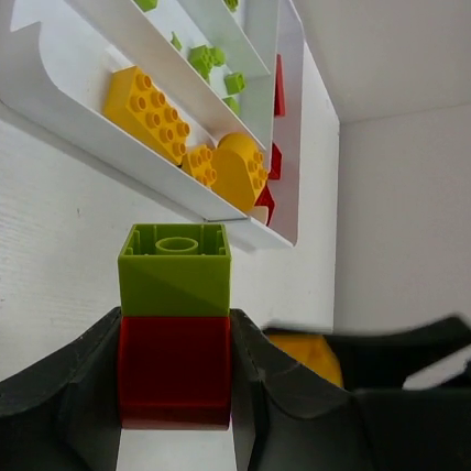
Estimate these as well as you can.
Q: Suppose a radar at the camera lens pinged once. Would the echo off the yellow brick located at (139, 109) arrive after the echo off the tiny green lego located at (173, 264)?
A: yes
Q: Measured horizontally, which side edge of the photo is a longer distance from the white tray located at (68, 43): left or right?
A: right
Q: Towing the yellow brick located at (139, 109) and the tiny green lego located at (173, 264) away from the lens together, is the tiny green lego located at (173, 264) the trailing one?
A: yes
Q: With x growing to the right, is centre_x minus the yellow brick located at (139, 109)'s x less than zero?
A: no
